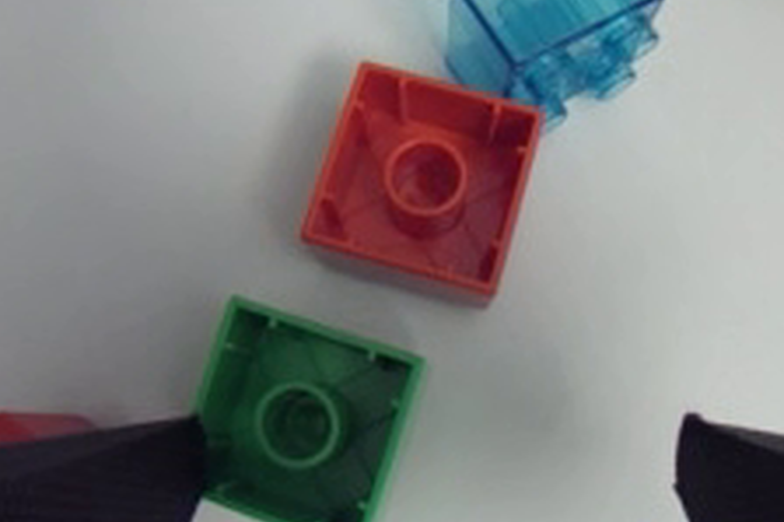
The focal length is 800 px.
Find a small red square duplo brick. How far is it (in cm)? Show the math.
Pixel: (425, 169)
Edges: (396, 266), (451, 86)
Size in pixels = √((451 − 396)² + (266 − 86)²) = 188 px
Real size ≈ 3.2 cm
Depth = focal length × real size / size in pixels = 800 × 3.2 / 188 = 13.6 cm
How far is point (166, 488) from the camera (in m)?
0.09
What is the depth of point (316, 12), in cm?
15.5
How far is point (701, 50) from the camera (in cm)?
15.7
